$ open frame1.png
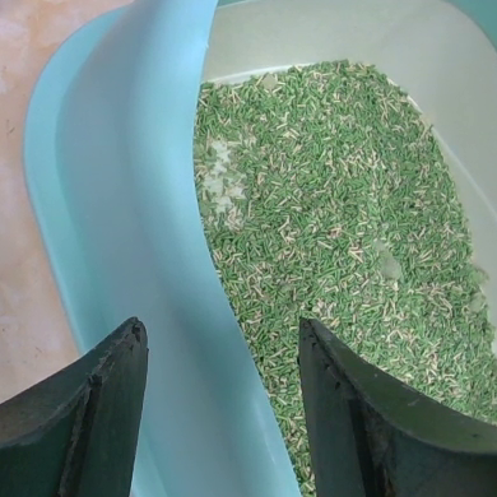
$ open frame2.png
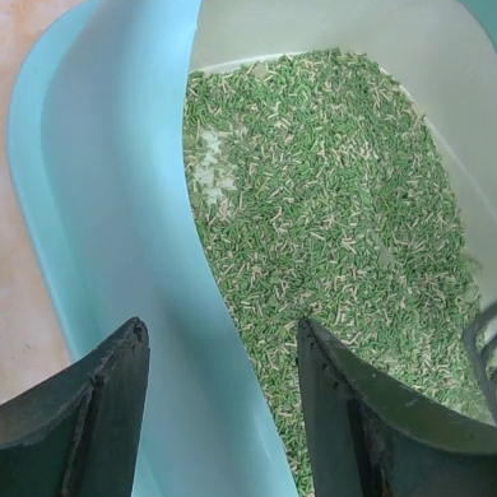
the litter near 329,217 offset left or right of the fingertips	Right: 7.1 cm
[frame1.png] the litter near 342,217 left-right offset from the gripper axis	Right: 8.2 cm
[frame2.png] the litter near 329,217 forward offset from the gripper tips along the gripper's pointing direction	16.1 cm
